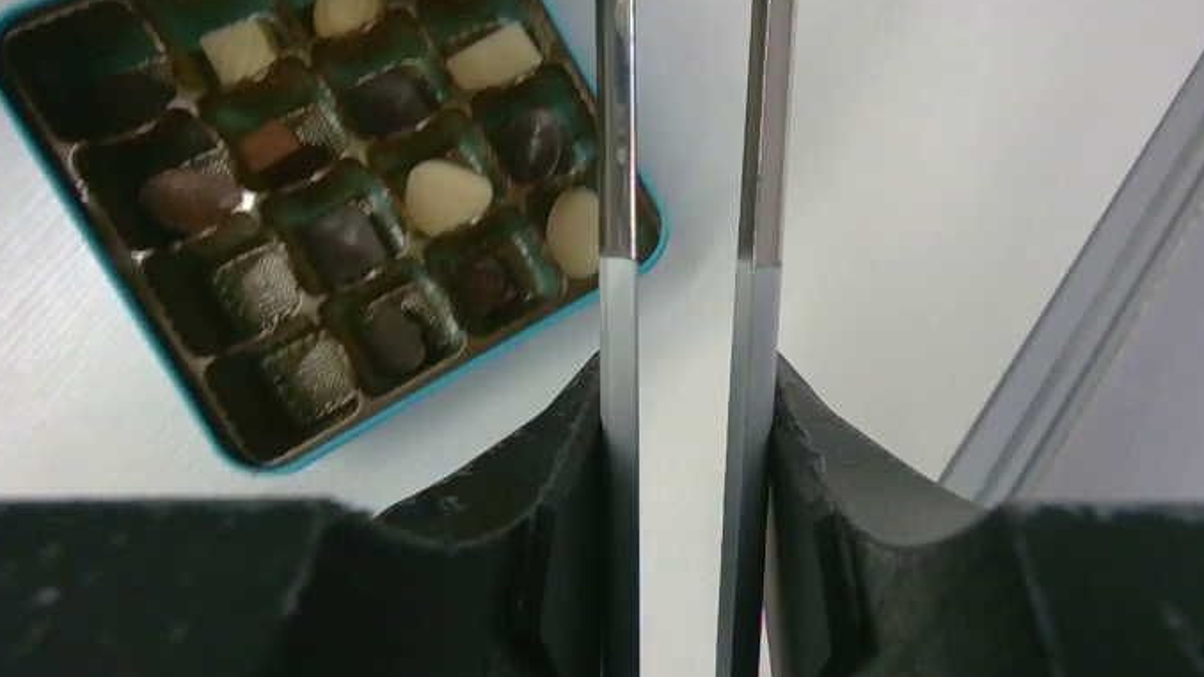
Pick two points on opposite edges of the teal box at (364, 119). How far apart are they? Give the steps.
Actual size ≈ 18.4 cm
Edge pixels: (106, 266), (549, 14)
Size in the image = √((549 − 106)² + (266 − 14)²) = 510 px
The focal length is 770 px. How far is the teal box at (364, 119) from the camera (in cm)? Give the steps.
Depth = focal length × actual size / size in the image = 770 × 18.4 / 510 = 27.8 cm
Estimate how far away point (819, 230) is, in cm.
39.1
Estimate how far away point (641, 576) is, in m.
0.369
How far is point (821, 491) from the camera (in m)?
0.079
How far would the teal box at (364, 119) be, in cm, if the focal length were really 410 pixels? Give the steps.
Depth = focal length × actual size / size in the image = 410 × 18.4 / 510 = 14.8 cm
